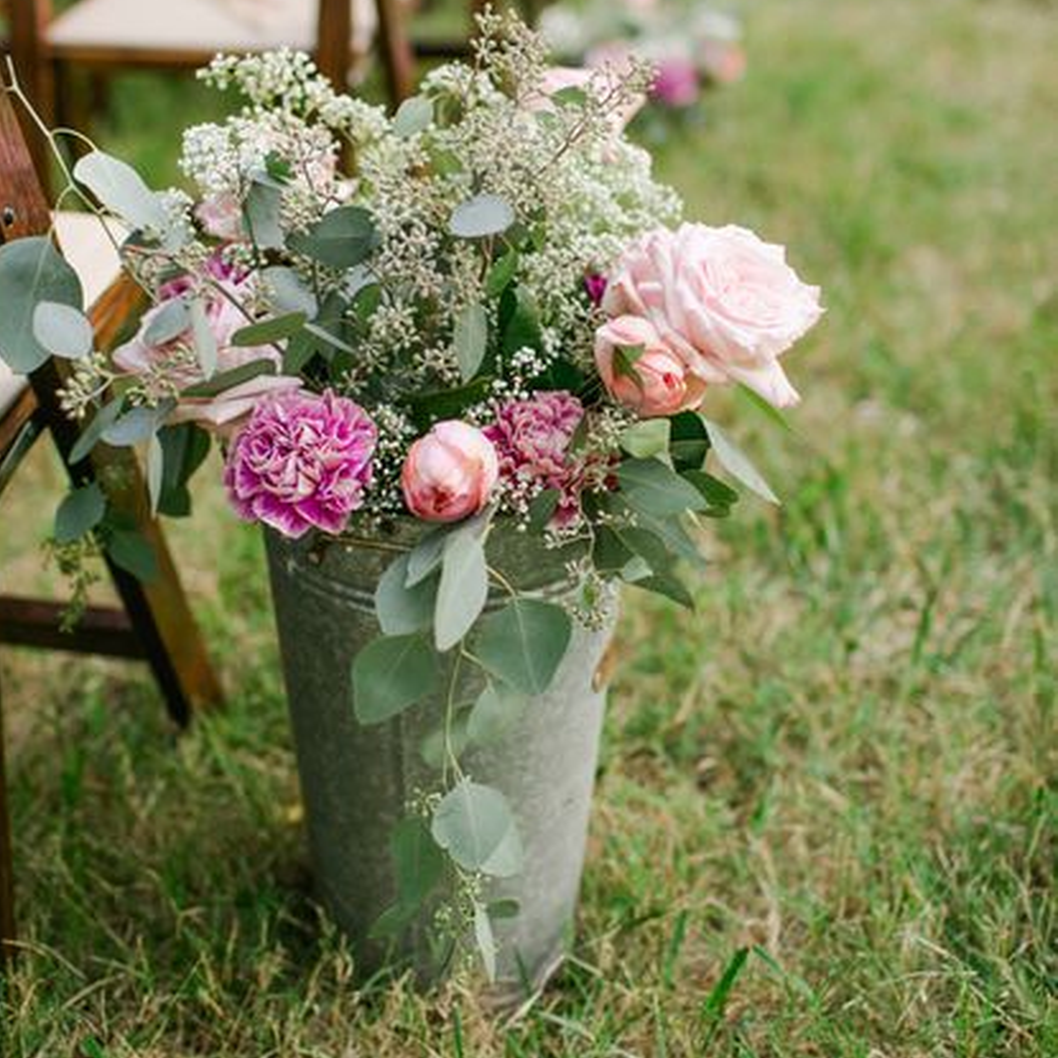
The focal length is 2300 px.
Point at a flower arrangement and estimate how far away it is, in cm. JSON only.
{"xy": [424, 373], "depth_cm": 135.7}
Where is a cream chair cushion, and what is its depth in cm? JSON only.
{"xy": [212, 8], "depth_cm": 230.8}
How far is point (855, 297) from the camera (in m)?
2.429
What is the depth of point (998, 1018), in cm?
148.6
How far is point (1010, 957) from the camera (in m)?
1.548
